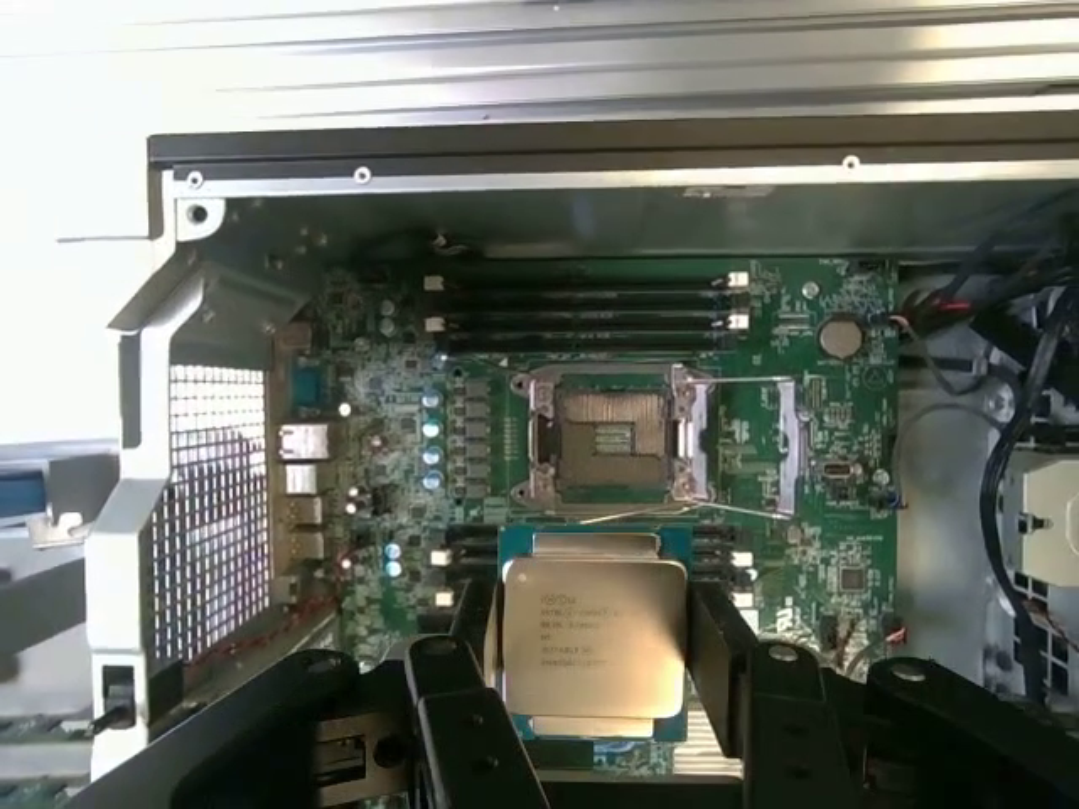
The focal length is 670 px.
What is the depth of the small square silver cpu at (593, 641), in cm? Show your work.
True size ≈ 3.3 cm
Edge pixels: (592, 717), (595, 558)
Size in the image = √((595 − 592)² + (717 − 558)²) = 159 px
Distance = focal length × true size ÷ size in the image = 670 × 3.3 ÷ 159 = 13.9 cm
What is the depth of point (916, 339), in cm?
30.5
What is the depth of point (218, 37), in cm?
36.5
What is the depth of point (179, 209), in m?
0.195
